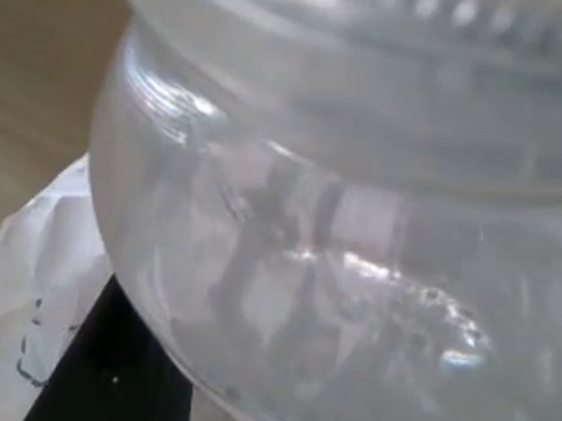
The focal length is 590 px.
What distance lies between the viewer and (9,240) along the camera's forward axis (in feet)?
0.66

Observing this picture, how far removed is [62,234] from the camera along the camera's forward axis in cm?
20.1

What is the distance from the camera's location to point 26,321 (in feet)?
0.71

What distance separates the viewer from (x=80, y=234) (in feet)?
0.67

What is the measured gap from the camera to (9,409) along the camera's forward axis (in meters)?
0.23

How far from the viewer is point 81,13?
375 mm

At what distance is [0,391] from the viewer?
221 millimetres

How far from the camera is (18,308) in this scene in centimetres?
21.2
